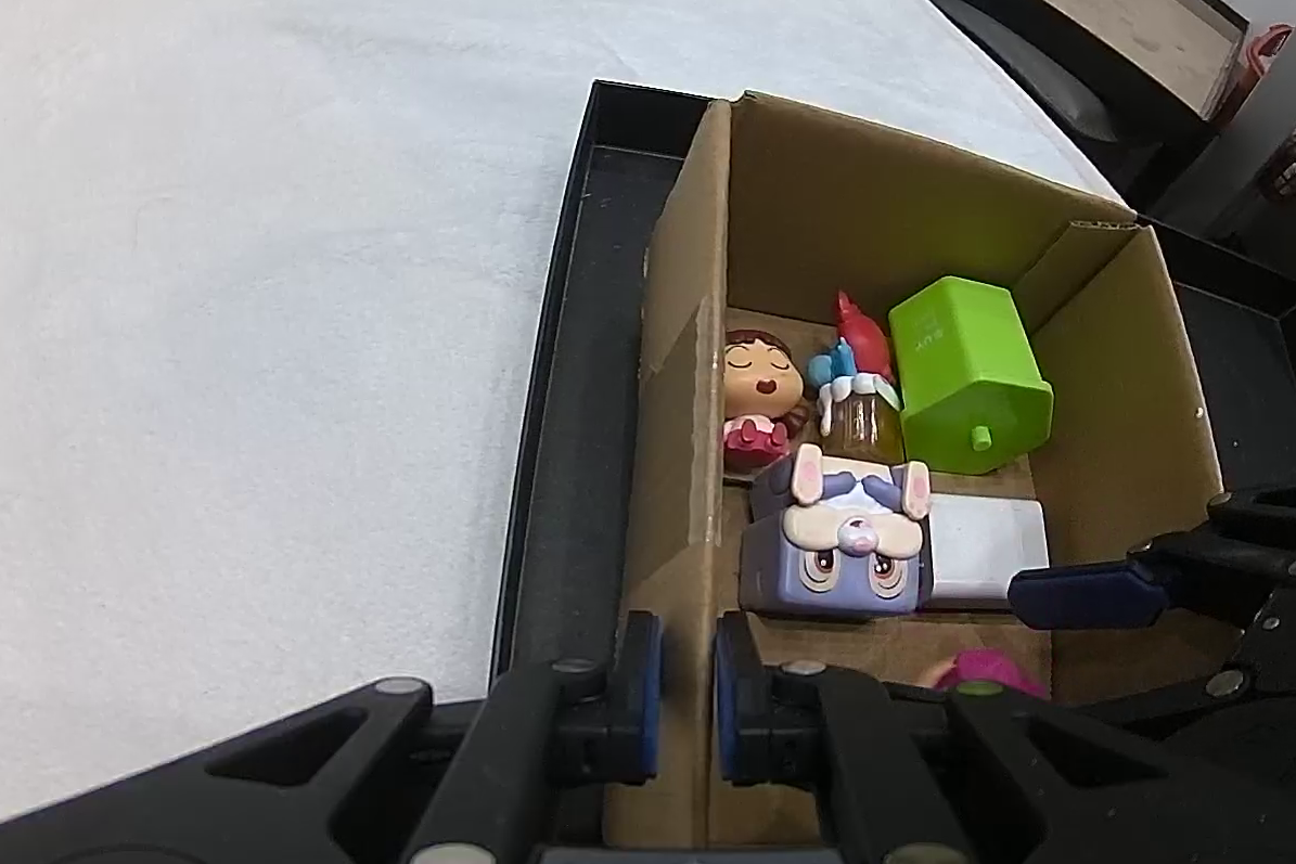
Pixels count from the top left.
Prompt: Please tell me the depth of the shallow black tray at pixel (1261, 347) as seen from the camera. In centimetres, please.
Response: 36.8 cm

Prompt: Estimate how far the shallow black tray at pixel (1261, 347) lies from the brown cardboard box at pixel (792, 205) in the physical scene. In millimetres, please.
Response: 316 mm

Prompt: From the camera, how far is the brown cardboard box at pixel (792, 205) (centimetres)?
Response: 23.9 cm

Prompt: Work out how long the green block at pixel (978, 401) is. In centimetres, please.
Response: 6.6 cm

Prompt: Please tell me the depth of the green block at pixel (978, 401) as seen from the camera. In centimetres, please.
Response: 24.3 cm

